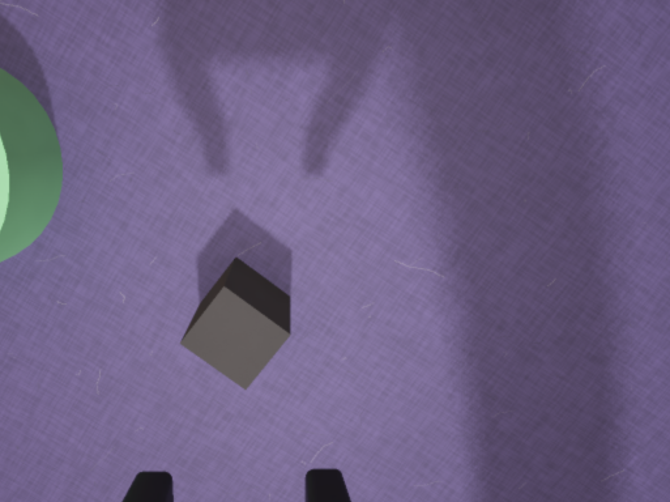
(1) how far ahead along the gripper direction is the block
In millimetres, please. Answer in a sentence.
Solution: Looking down the gripper's axis, the fingertips are behind the block by 87 mm.
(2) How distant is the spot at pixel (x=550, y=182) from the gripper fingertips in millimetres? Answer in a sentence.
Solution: Measured from the fingertips, the spot at pixel (x=550, y=182) is 204 mm away.
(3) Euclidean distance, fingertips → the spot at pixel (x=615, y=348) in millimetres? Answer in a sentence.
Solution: Right now, the spot at pixel (x=615, y=348) is 227 mm from the gripper tips.
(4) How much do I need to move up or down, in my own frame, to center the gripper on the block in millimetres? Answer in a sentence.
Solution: Aligning the fingers with the block, as seen in the wrist camera, takes a vertical move of 9 mm up.
